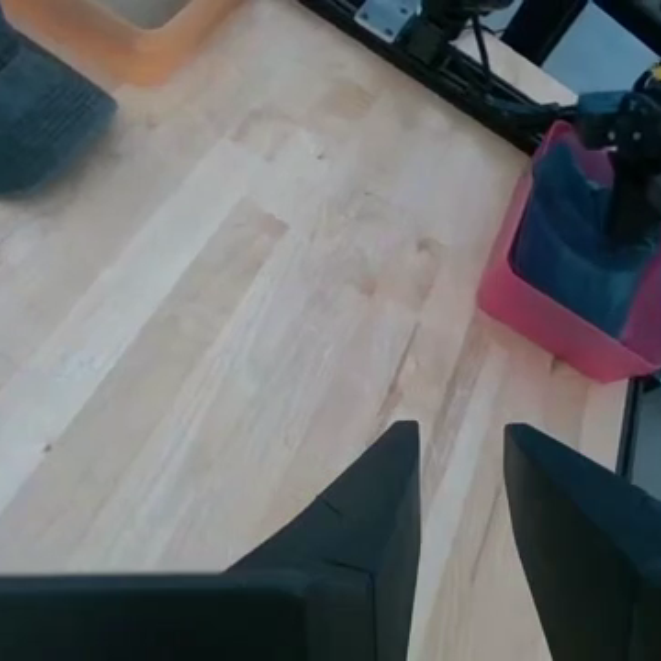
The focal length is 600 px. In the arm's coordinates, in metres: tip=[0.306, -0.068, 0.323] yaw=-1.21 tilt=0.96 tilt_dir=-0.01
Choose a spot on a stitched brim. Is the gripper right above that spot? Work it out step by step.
Stitched brim: at (10, 134)
Going straight down, the gripper lands at: (174, 604)
Offset right in the image: about -0.171 m
Offset up in the image: about 0.293 m
Image right, in the arm's axes = (cos(yaw), sin(yaw)) = (cos(-1.21), sin(-1.21)) = (0.353, -0.936)
Image up, in the arm's axes = (-sin(yaw), cos(yaw)) = (0.936, 0.353)
Move = offset right * image right + offset up * image up = -0.171 * (0.353, -0.936) + 0.293 * (0.936, 0.353) = (0.214, 0.263) m
New position = tip + move = (0.306, -0.068) + (0.214, 0.263) = (0.520, 0.195) m
Length of the move = sqrt(0.214^2 + 0.263^2) = 0.339 m
Lined up (within 0.02 m)? 0.339 >= 0.02, so no
